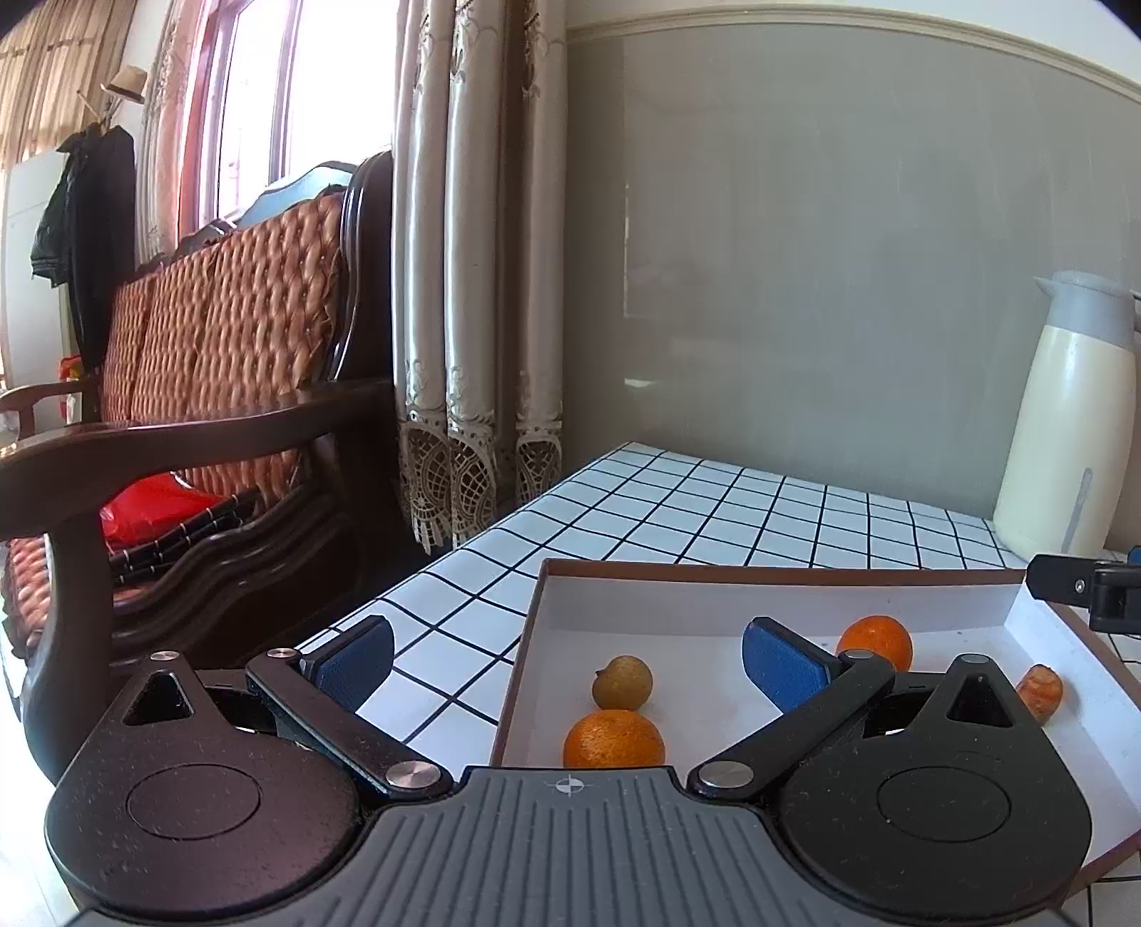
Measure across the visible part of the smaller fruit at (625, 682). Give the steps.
Real size: about 2.7 cm
Edge pixels: (594, 681), (652, 684)
Size in the image = sqrt((652 - 594)^2 + (684 - 681)^2) = 58 px
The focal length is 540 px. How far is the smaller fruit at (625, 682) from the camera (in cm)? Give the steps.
Distance = focal length * real size / size in the image = 540 * 2.7 / 58 = 25.1 cm
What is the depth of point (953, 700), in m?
0.067
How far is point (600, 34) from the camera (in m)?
0.507
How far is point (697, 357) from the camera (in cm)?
59.6
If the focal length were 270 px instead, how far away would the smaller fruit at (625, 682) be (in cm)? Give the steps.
Distance = focal length * real size / size in the image = 270 * 2.7 / 58 = 12.6 cm
